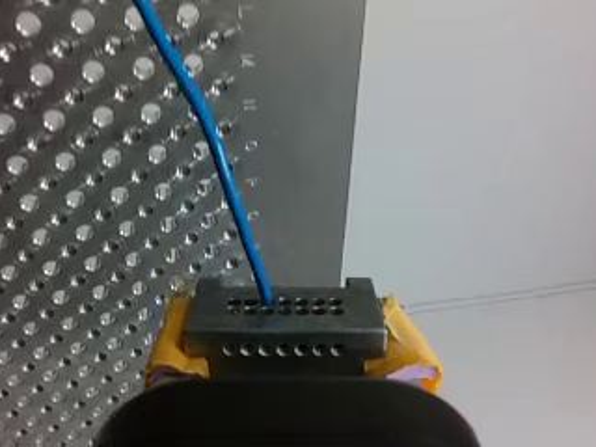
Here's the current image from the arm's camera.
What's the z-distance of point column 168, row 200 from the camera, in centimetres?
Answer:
26.6 centimetres
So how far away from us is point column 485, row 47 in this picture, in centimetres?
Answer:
97.9 centimetres
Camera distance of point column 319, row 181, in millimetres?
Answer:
277 millimetres
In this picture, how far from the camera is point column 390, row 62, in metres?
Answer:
0.951 metres
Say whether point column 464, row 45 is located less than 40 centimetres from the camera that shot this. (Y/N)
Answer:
N
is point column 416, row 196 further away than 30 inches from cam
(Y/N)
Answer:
Y
